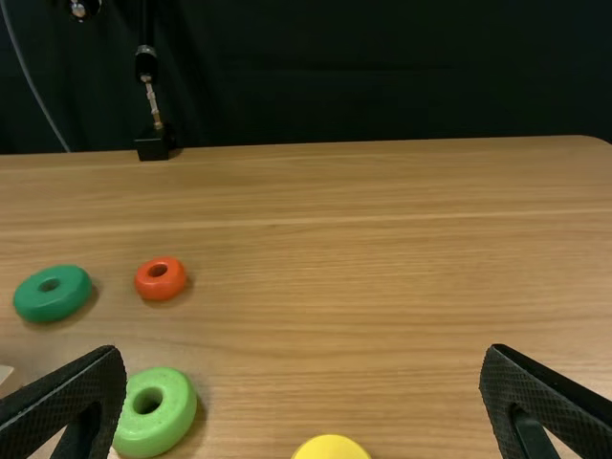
sensor-to-spot at column 295, row 295 distance:
321 millimetres.
camera-to-spot at column 514, row 190 distance:
455 millimetres.
the spot at column 580, row 167 vs the spot at column 471, row 365 nearer:
The spot at column 471, row 365.
true distance the spot at column 580, row 167 to the spot at column 120, row 46:
723 millimetres.
the spot at column 120, row 46/the spot at column 411, row 164 farther from lens:
The spot at column 120, row 46.
